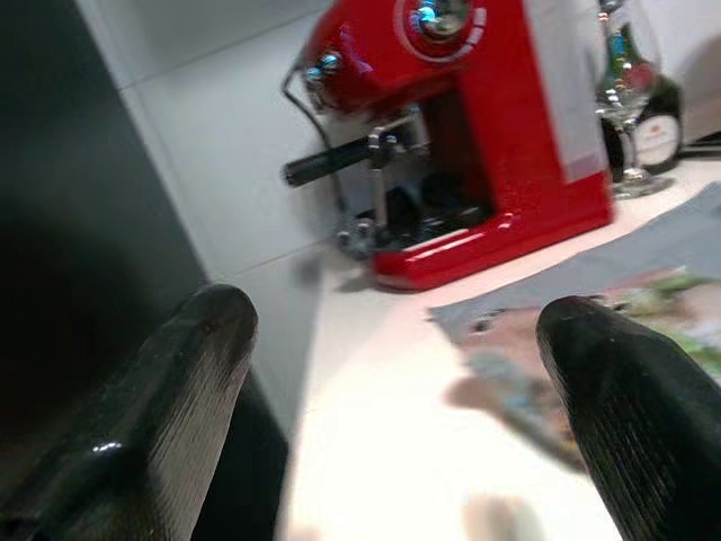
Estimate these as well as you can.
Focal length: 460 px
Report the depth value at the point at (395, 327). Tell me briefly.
Seen from the camera, the point at (395, 327) lies at a depth of 35.8 cm.
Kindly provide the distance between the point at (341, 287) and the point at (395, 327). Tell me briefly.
The real-world distance between the point at (341, 287) and the point at (395, 327) is approximately 15.2 cm.
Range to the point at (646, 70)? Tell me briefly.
Seen from the camera, the point at (646, 70) lies at a depth of 46.9 cm.
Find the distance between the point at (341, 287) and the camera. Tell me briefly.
The point at (341, 287) has a depth from the camera of 50.0 cm.
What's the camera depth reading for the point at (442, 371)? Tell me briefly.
The depth of the point at (442, 371) is 26.7 cm.
